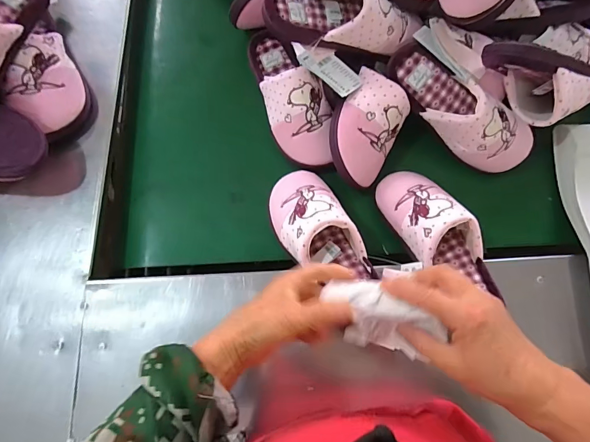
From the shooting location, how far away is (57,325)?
47.1cm

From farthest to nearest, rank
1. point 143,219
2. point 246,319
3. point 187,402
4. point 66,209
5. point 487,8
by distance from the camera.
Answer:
point 143,219, point 66,209, point 487,8, point 246,319, point 187,402

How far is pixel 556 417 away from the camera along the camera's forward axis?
0.245m

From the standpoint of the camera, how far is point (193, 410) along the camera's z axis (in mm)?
272

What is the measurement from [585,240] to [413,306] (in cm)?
34.9

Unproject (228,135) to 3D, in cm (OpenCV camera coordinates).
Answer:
(-11.0, -14.5, 60.7)

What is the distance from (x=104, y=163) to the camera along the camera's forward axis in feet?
1.740

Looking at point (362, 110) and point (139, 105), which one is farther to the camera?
point (139, 105)

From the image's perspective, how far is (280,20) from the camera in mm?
471

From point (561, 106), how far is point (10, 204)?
75.7 cm

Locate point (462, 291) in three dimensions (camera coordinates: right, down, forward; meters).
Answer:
(0.140, 0.059, 0.295)

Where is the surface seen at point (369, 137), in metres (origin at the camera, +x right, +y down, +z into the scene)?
(0.103, -0.114, 0.486)

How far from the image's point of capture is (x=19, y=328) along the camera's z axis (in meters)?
0.473

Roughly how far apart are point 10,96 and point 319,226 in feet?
1.439

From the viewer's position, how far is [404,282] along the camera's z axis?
31.8 cm

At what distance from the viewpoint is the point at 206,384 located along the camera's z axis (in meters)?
0.274

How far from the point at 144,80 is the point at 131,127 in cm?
8.4

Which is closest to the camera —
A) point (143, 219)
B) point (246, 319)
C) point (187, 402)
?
point (187, 402)

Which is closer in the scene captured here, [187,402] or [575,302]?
[187,402]

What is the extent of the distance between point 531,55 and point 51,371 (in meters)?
0.715

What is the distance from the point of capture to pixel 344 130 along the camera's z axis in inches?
18.99

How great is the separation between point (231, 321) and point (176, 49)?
1.608ft

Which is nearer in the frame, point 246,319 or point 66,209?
point 246,319
